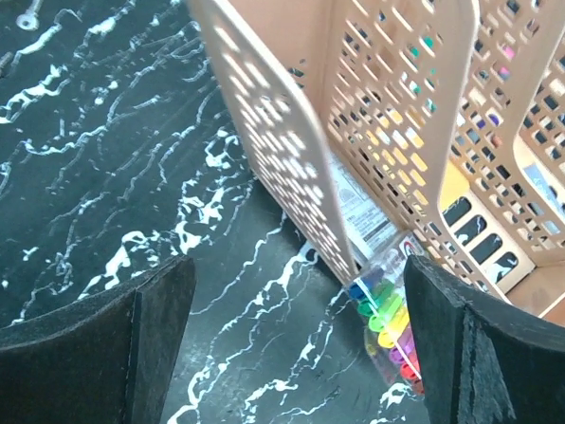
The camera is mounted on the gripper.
**Tell me how far into the scene the spot at pixel <256, 165> sits, measured from the camera. (in centimeters) Round it. Reply in plain English.**
It's 37 cm away.

**Taking depth into account, what's the distance between the spot at pixel <280, 241> and the spot at pixel <256, 165> (centimeters)? Round it. Reply in plain English.**
Around 8 cm.

**Estimate the camera's range to the spot at pixel <219, 350>. (in centimeters) Round it. Reply in plain English.**
It's 39 cm away.

**Am I right that the spot at pixel <420, 236> is closer to the camera than the spot at pixel <260, 99>, or not?**
no

**I'd like the distance from the camera to the spot at pixel <267, 300>. (in centimeters) Round it. Reply in plain English.**
Roughly 40 cm from the viewpoint.

**So which is further, the spot at pixel <336, 25> or the spot at pixel <280, 241>? Reply in plain English.**
The spot at pixel <280, 241> is farther.

**If I drew a straight line from the spot at pixel <336, 25> to the spot at pixel <267, 300>, how long would it be (centimeters)? Round it. Reply in plain English.**
roughly 25 cm

